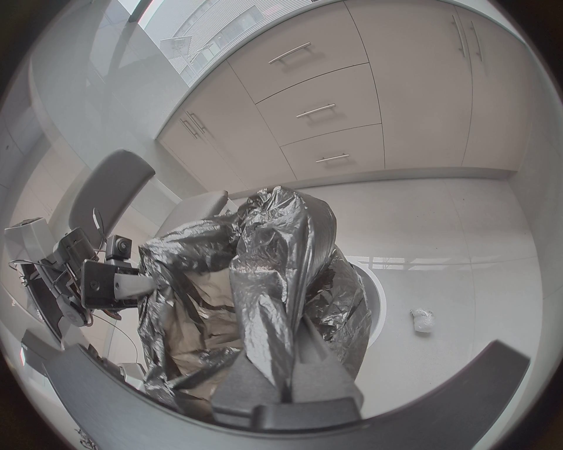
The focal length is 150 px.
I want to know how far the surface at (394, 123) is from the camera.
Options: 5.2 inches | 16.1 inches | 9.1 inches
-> 16.1 inches
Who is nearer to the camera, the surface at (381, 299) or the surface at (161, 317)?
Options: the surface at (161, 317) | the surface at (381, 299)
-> the surface at (161, 317)
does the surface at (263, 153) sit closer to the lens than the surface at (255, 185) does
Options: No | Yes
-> Yes
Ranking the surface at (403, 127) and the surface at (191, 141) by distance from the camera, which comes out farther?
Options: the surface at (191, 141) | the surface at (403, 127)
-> the surface at (191, 141)
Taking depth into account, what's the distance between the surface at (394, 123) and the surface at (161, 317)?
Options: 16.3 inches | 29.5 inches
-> 29.5 inches
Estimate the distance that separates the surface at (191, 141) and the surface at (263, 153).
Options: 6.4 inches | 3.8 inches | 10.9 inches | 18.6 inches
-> 18.6 inches
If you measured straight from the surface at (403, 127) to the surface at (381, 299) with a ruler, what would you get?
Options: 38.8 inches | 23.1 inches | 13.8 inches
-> 23.1 inches
